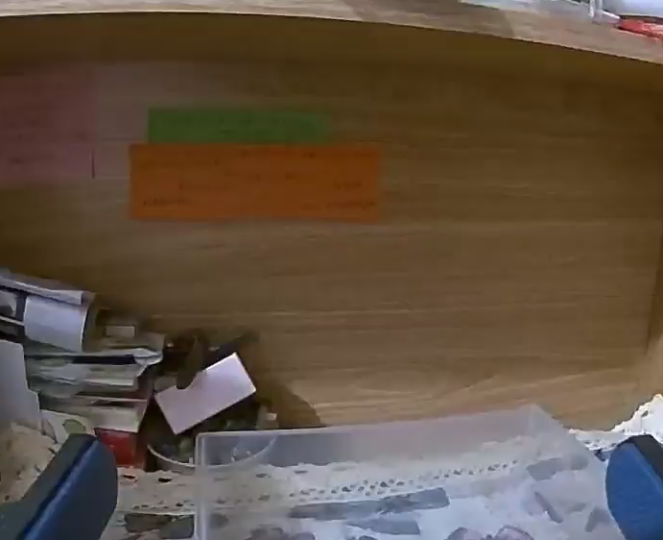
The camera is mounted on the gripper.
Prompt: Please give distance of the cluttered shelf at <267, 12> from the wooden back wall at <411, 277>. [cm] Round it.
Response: 32 centimetres.

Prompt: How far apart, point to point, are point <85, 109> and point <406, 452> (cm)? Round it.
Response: 37 centimetres.

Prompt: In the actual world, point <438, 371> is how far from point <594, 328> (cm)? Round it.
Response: 18 centimetres.

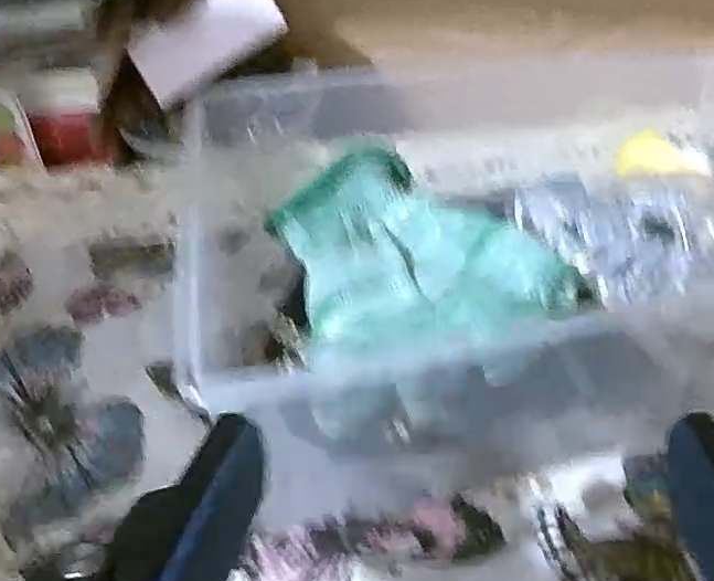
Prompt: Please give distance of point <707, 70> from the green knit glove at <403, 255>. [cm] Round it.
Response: 21 centimetres.

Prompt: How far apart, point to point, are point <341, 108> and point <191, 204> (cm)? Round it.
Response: 11 centimetres.

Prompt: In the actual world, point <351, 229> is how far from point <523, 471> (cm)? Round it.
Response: 9 centimetres.

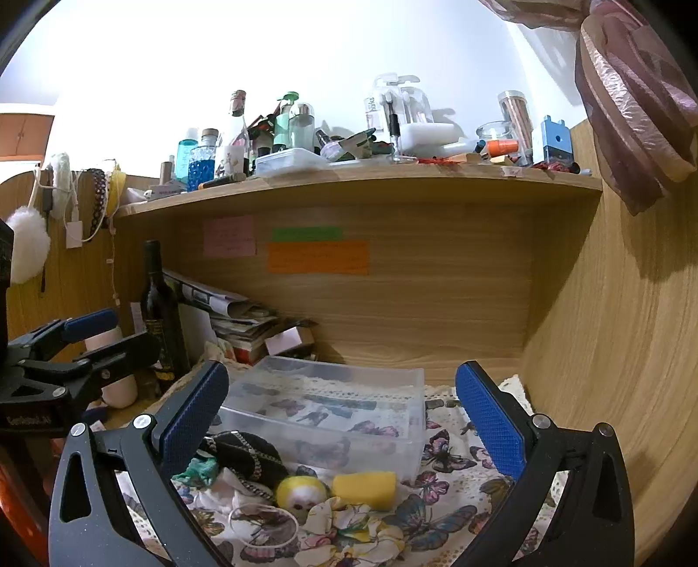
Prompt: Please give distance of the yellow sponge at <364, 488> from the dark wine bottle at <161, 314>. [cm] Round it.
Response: 39 centimetres.

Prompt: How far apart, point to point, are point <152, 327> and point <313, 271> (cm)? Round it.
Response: 32 centimetres.

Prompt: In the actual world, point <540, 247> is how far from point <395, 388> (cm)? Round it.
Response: 36 centimetres.

